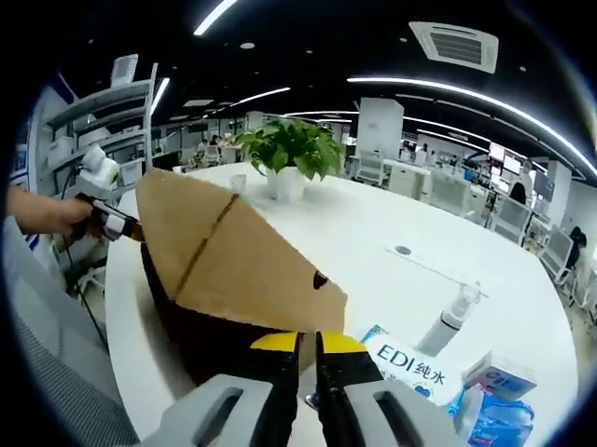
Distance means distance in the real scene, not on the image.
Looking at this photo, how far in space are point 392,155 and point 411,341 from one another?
18.508ft

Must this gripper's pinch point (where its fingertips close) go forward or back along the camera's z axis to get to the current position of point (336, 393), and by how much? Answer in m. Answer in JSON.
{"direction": "back", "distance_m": 0.076}

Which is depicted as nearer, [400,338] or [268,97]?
[400,338]

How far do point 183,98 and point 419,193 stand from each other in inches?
245.32

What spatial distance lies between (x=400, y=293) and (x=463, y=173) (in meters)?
5.264

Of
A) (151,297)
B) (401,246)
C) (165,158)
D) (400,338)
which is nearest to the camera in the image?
(400,338)

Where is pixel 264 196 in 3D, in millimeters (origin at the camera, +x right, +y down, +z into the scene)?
(-170, -162, 735)

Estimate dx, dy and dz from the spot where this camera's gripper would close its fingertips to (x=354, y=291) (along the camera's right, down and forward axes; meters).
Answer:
(0.065, 0.033, 0.188)

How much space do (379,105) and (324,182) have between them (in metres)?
5.146

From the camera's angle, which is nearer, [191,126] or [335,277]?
[335,277]

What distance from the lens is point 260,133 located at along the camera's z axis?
0.600 metres

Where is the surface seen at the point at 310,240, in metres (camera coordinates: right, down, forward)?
(0.004, 0.004, 0.458)

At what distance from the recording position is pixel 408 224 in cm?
59.1

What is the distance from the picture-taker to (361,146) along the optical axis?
5073 millimetres

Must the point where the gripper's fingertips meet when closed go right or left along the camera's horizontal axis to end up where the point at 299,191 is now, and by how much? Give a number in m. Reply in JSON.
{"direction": "left", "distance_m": 0.044}

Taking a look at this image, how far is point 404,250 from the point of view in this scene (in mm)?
446

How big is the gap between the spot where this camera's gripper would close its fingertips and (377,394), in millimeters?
80

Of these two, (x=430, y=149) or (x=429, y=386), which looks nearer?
(x=429, y=386)

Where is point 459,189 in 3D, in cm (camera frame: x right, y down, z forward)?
(147.7, -48.6, 147.3)

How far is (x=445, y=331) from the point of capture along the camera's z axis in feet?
0.513

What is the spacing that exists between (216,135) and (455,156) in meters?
7.737

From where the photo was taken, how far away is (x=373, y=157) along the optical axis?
3.032m

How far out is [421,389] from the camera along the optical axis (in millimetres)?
107

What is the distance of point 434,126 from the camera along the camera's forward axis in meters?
4.612

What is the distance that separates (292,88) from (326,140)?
5.312 m

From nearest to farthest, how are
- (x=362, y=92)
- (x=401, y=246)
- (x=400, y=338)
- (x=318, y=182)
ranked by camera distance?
(x=400, y=338), (x=401, y=246), (x=318, y=182), (x=362, y=92)

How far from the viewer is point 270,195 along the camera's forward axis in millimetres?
742
